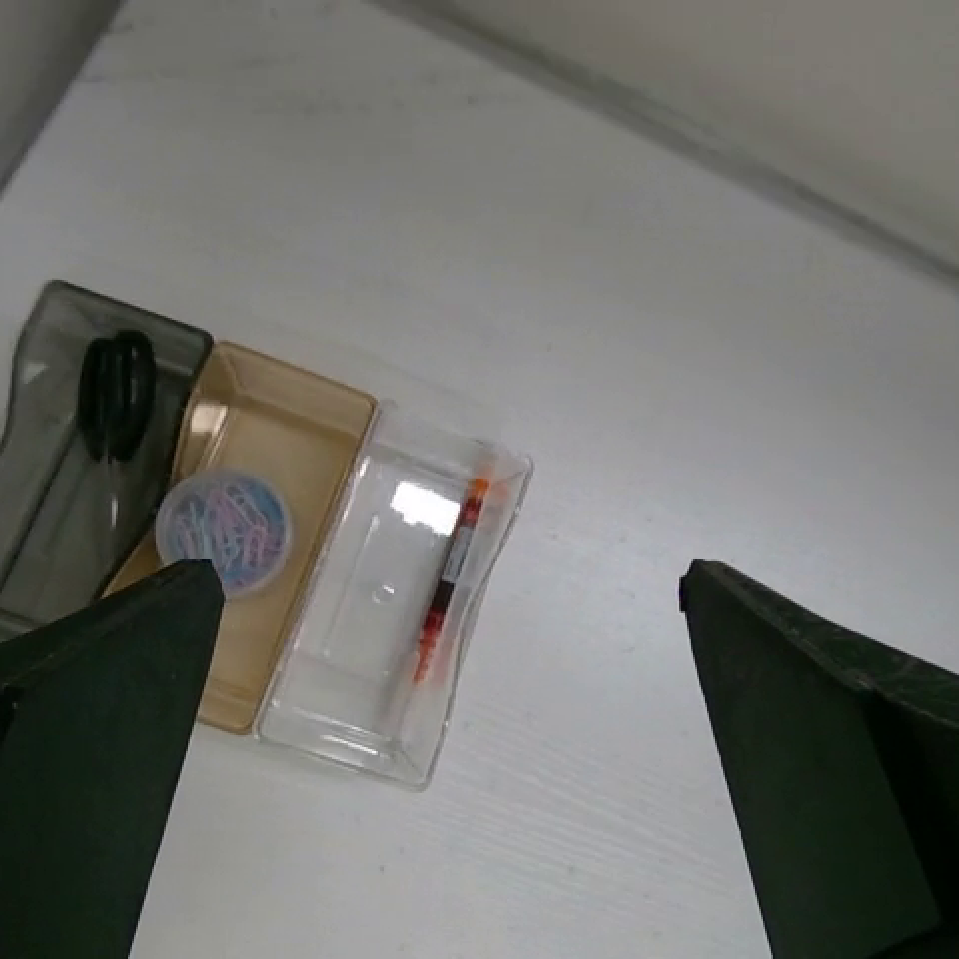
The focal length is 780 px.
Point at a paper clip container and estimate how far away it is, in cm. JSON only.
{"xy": [232, 530], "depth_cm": 35.7}
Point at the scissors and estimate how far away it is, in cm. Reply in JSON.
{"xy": [118, 392], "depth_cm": 36.7}
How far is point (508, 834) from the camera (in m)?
0.40
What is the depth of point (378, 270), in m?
0.44
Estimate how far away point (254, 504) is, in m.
0.36
